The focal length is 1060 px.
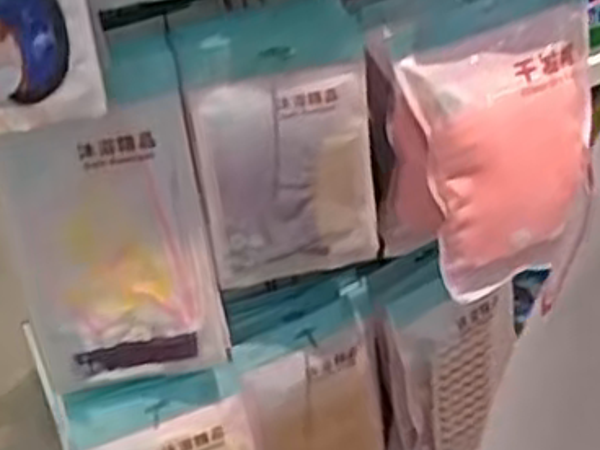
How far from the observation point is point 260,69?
0.773 meters

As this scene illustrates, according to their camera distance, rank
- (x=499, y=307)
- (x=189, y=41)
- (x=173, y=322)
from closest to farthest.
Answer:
(x=189, y=41) → (x=173, y=322) → (x=499, y=307)

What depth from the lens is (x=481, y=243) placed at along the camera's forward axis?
839 mm

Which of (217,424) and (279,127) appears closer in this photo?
(279,127)

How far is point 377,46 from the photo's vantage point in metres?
0.810

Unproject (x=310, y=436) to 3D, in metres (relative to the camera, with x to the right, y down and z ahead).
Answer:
(0.010, 0.206, 1.036)

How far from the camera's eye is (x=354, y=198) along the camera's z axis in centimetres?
86.2

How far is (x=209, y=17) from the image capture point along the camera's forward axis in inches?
31.18

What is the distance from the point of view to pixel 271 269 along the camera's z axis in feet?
2.906

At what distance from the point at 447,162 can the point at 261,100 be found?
151mm

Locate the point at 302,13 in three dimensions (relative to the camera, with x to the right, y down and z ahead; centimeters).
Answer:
(0.2, -15.9, 79.3)

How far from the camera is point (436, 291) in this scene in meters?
0.977

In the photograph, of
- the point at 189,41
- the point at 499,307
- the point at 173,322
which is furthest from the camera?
the point at 499,307

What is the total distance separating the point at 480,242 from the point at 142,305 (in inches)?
10.75

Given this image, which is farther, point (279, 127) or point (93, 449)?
point (93, 449)

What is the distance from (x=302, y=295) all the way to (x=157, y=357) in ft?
0.549

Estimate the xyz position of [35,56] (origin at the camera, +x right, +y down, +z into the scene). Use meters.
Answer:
(-0.163, -0.104, 0.645)

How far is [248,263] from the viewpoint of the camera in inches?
34.26

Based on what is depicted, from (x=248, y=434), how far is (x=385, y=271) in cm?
19.6

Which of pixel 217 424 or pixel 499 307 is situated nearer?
pixel 217 424

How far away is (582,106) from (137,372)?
423mm

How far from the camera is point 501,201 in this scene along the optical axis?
2.728ft

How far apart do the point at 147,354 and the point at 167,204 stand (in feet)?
0.456
